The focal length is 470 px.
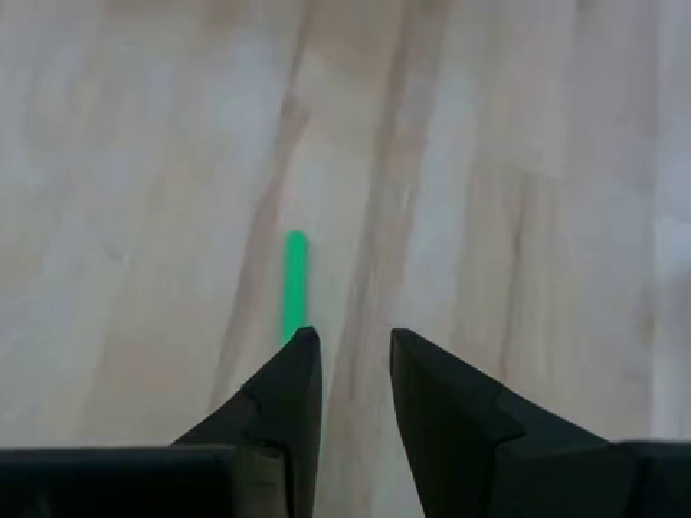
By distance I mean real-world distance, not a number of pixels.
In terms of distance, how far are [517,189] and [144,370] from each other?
0.184 meters

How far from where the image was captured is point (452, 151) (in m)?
0.226

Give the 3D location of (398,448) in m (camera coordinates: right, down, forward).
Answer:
(0.021, 0.076, 0.188)

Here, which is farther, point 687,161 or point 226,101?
point 687,161

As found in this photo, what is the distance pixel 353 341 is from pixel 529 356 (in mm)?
77

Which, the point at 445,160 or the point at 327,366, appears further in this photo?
the point at 445,160

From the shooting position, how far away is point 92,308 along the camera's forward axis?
7.13 inches

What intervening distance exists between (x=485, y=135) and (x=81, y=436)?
22.0 centimetres

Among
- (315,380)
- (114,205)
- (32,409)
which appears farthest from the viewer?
(114,205)

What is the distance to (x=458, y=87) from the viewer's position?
236 mm

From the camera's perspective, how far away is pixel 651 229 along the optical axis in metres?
0.232

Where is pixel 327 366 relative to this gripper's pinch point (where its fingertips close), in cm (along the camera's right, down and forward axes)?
(-0.9, 2.4, 8.1)

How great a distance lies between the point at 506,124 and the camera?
0.234 metres

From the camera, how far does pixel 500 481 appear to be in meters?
0.059

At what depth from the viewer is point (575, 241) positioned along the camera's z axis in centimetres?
22.4

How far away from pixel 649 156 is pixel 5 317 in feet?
0.996

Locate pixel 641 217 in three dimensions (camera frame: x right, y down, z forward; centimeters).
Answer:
(14.1, -2.0, 23.3)

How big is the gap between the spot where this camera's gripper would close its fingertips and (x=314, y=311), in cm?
8.7

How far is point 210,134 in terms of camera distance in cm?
20.9

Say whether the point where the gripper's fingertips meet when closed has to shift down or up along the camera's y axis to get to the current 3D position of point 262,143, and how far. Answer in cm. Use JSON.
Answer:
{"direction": "up", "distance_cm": 7.3}

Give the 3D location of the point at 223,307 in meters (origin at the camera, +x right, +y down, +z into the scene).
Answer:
(-0.051, 0.020, 0.190)

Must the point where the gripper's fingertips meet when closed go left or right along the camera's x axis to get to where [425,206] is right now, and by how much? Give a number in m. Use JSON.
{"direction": "right", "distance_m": 0.035}

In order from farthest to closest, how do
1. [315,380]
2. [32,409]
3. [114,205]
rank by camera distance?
1. [114,205]
2. [32,409]
3. [315,380]

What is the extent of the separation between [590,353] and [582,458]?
0.623 feet

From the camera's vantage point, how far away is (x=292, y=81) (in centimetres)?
22.3

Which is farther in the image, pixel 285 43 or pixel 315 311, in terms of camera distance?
pixel 285 43

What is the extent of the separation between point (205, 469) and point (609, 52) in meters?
0.294
